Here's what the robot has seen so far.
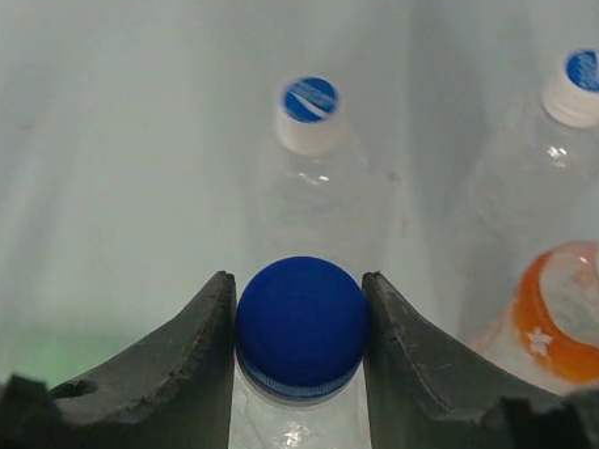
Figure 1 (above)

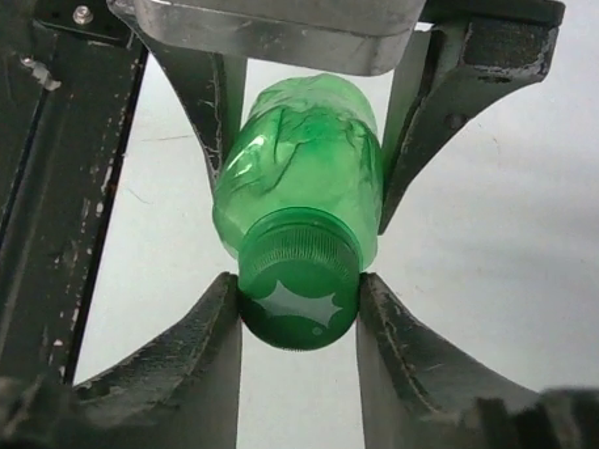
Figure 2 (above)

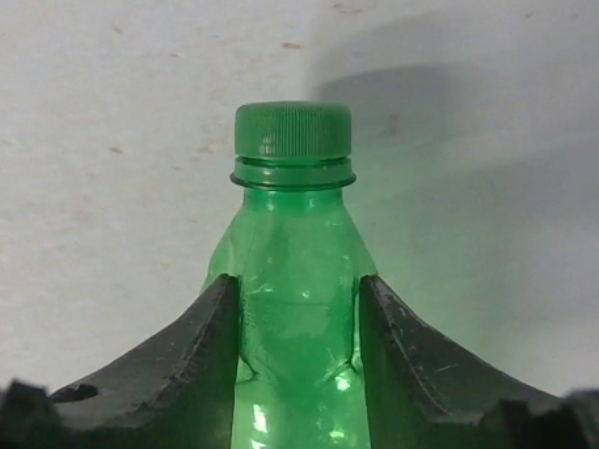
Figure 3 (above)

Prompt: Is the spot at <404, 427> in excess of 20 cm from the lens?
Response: no

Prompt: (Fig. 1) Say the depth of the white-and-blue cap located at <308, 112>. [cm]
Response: 23.8

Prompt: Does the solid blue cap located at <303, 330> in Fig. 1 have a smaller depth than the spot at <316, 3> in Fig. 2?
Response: no

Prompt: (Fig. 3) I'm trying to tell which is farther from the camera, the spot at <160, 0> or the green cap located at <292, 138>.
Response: spot at <160, 0>

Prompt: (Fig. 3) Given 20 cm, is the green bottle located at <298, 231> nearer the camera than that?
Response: yes

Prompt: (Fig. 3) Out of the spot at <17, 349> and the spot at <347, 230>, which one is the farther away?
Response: spot at <17, 349>

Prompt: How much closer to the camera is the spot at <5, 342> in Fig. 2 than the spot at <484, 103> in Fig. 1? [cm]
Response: 14.9

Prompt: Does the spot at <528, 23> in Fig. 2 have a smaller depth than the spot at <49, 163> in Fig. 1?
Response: yes

